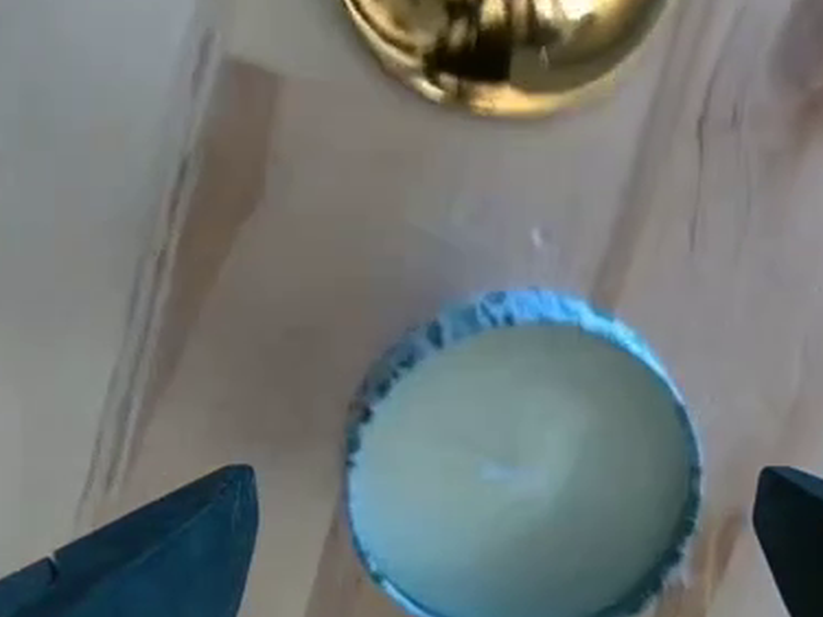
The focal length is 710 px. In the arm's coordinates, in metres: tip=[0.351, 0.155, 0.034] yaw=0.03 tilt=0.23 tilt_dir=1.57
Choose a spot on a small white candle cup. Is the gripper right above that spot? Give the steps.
Small white candle cup: at (524, 469)
Going straight down, the gripper lands at: (514, 467)
Error right in the image: about 0.002 m
Error up in the image: about 0.000 m
Image right, in the arm's axes = (cos(yaw), sin(yaw)) = (cos(0.03), sin(0.03)) = (1.000, 0.030)
Image up, in the arm's axes = (-sin(yaw), cos(yaw)) = (-0.030, 1.000)
Move = error right * image right + error up * image up = 0.002 * (1.000, 0.030) + 0.000 * (-0.030, 1.000) = (0.002, 0.000) m
New position = tip + move = (0.351, 0.155) + (0.002, 0.000) = (0.353, 0.155) m
Distance to move = sqrt(0.002^2 + 0.000^2) = 0.002 m
Lined up (within 0.02 m)? 0.002 < 0.02, so yes
